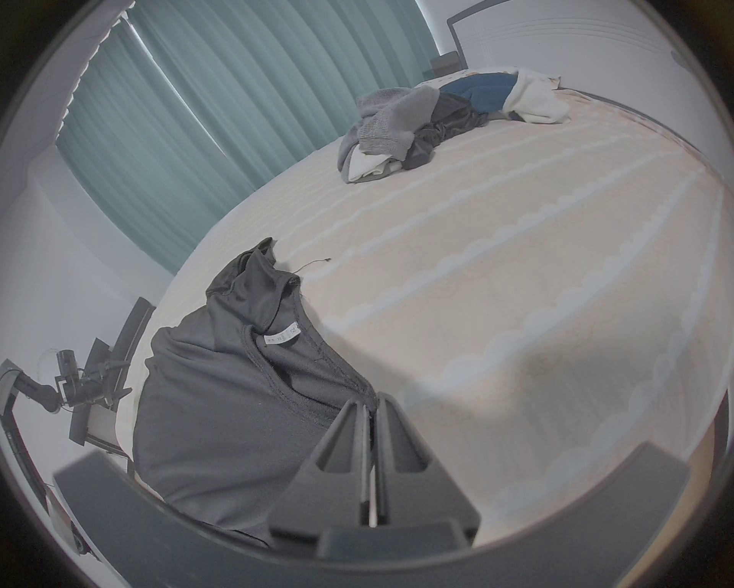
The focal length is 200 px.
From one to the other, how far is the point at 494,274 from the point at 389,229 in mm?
121

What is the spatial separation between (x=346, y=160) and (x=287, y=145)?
125.2 cm

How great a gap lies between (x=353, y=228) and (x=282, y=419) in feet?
0.712

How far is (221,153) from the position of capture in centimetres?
108.6

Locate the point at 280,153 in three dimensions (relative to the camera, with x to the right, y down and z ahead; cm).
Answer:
(-62.6, -102.5, 119.6)

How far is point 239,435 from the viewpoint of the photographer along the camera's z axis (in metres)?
0.123

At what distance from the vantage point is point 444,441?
0.288 feet

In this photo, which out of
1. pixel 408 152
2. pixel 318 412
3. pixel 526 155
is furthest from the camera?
pixel 408 152

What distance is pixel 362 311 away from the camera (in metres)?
0.165

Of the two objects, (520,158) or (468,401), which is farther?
(520,158)

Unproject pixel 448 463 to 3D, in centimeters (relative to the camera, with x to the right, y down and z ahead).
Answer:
(4.3, 8.9, 8.0)

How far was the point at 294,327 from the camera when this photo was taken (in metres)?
0.172

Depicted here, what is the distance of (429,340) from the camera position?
0.413ft

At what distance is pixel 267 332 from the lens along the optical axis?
184mm

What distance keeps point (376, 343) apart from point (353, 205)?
0.225m

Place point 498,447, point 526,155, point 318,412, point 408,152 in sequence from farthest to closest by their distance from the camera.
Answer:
point 408,152 → point 526,155 → point 318,412 → point 498,447

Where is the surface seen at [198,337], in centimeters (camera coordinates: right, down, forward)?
(-23.3, 6.1, 22.2)

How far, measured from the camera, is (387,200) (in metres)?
0.253

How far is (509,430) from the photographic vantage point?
0.075 metres

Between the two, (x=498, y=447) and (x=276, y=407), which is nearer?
(x=498, y=447)

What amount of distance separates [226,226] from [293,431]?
40.57 inches

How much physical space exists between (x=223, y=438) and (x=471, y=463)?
0.188 meters
